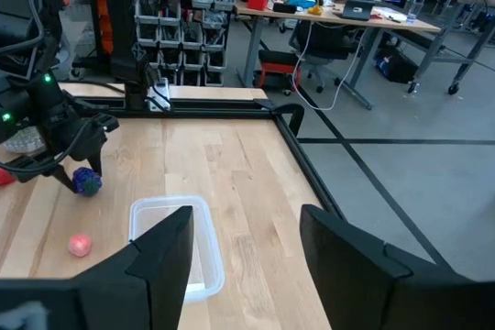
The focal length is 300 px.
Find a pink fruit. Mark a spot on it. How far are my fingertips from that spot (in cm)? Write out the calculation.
Where the fingertips would meet: pixel (246, 218), depth ≈ 10.9 cm
Pink fruit: pixel (81, 242), depth ≈ 43.4 cm
Ahead = object depth - fingertip depth = 43.4 - 10.9 = 32.5 cm
Right of the fingertips ≈ -21.1 cm
Down from the fingertips ≈ 9.1 cm
Straight-line distance = √(ahead² + right² + down²) = √(32.5² + (-21.1)² + 9.1²) = 39.8 cm
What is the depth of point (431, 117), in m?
2.917
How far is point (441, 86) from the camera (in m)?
3.599
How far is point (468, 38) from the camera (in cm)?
444.1
